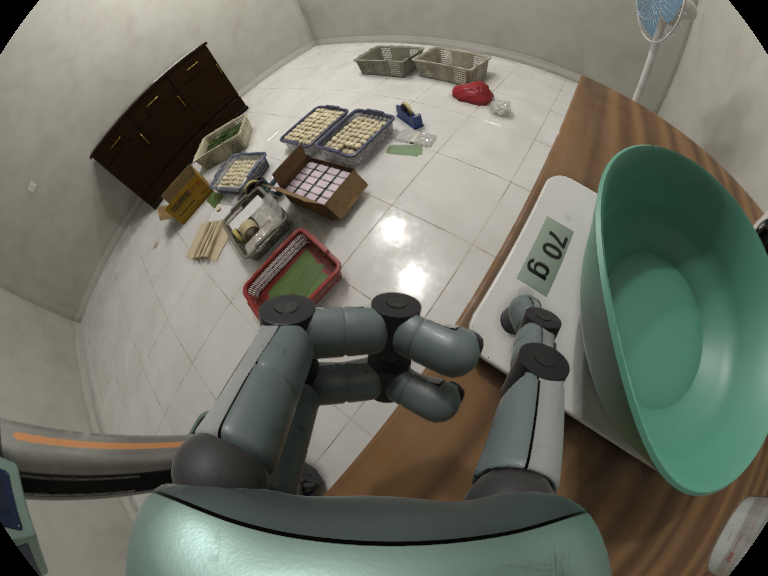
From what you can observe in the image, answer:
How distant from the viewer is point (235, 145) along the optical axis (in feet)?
5.247

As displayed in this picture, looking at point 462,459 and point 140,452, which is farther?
point 140,452

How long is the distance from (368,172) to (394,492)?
133.7cm

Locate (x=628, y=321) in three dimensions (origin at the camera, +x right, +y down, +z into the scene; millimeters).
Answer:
(160, 22, 125)

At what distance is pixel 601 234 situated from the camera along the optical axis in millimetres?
83

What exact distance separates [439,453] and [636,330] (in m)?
0.154

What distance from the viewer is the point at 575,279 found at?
5.93 inches

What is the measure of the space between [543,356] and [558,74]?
99.94 inches

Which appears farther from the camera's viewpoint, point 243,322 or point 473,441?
point 243,322

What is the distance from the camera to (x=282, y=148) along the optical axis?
1537 mm

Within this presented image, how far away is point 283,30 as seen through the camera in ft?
6.533

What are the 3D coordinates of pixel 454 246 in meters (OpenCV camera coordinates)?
(0.277, -0.163, 1.030)

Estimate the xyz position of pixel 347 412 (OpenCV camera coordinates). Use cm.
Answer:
(-13.0, 44.3, 88.9)

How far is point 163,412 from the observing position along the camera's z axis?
104.2 centimetres

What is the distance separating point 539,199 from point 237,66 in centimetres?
339.5

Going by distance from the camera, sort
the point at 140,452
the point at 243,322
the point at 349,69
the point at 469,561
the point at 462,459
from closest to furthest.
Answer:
1. the point at 469,561
2. the point at 462,459
3. the point at 140,452
4. the point at 243,322
5. the point at 349,69

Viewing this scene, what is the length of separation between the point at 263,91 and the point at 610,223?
3.148 meters

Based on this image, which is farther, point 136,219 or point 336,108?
point 136,219

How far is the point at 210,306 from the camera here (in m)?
1.197

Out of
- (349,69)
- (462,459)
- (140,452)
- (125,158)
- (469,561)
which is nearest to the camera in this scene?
(469,561)

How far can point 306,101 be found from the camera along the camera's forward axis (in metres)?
1.746

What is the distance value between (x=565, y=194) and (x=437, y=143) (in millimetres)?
1287

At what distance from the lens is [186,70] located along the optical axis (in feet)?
4.191
